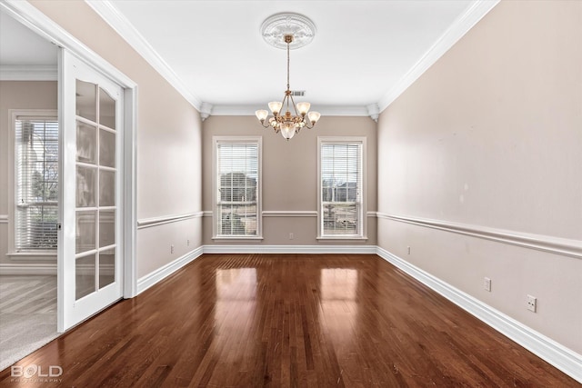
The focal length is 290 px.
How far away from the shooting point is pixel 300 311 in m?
2.99

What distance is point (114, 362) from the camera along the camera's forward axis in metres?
2.05

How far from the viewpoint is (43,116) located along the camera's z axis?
4.37 m

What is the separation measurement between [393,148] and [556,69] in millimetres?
3272

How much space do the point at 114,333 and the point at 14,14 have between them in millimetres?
2502

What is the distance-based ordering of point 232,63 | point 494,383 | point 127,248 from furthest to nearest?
1. point 232,63
2. point 127,248
3. point 494,383

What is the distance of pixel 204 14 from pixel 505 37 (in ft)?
9.48

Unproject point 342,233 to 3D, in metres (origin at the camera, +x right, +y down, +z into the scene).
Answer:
(1.10, 0.86, 6.33)

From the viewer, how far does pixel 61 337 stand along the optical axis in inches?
94.8

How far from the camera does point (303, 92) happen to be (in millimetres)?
5363

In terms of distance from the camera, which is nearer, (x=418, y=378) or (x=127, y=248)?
(x=418, y=378)

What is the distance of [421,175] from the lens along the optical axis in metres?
4.17

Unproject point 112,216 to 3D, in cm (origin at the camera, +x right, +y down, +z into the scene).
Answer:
(-196, 25, 323)

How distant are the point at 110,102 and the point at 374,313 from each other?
3.58m

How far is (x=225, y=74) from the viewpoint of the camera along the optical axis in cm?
461

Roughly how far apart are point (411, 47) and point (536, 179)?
2.37m

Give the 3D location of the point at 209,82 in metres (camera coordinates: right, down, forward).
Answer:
(-1.37, -1.88, 4.95)

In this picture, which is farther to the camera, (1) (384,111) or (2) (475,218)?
(1) (384,111)

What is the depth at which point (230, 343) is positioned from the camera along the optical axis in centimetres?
231

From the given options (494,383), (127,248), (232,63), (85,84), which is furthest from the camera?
(232,63)

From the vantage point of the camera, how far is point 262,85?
16.7ft

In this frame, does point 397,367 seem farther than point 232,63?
No

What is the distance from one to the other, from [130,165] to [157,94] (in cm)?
132
